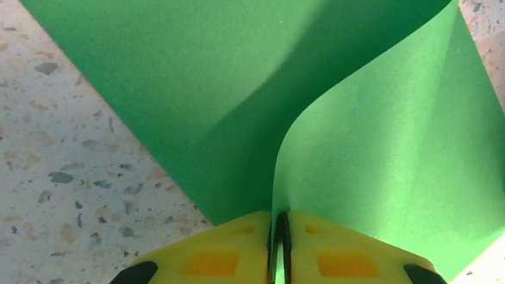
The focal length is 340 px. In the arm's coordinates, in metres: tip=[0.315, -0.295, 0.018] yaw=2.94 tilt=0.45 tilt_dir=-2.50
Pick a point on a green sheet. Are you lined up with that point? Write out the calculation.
Green sheet: at (244, 27)
Where the gripper would land: (274, 218)
Gap right in the image ~ -0.009 m
Gap up in the image ~ 0.054 m
Image right, in the arm's axes = (cos(yaw), sin(yaw)) = (cos(2.94), sin(2.94)) = (-0.980, 0.200)
Image up, in the arm's axes = (-sin(yaw), cos(yaw)) = (-0.200, -0.980)
Move = gap right * image right + gap up * image up = -0.009 * (-0.980, 0.200) + 0.054 * (-0.200, -0.980) = (-0.002, -0.055) m
Target = tip + move = (0.315, -0.295) + (-0.002, -0.055) = (0.313, -0.350) m
Distance to move = sqrt((-0.002)**2 + (-0.055)**2) = 0.055 m
Lined up (within 0.02 m)? 0.055 >= 0.02, so no
